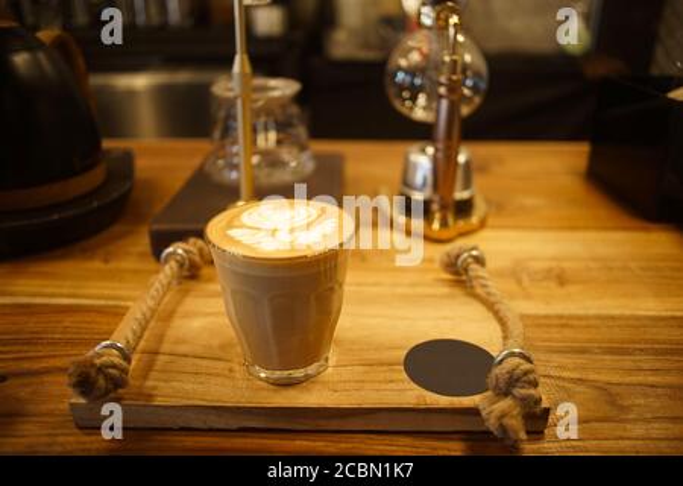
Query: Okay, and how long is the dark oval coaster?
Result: 4.9 cm
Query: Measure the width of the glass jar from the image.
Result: 9.4 cm
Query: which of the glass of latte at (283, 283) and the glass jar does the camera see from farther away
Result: the glass jar
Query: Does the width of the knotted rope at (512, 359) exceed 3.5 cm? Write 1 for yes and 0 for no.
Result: 0
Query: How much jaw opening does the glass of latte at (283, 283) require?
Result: 6.8 cm
